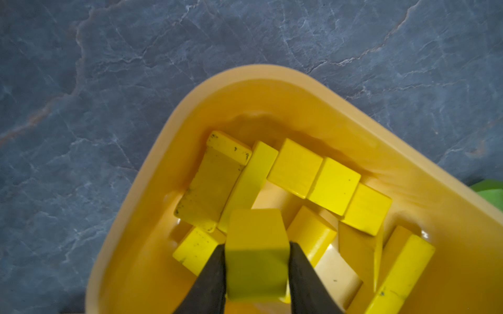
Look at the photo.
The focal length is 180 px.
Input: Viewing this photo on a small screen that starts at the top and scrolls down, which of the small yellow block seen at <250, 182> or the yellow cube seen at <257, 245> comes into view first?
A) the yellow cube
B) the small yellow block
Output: B
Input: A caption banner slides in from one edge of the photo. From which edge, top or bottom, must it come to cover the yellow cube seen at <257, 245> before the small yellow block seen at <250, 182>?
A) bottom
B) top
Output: A
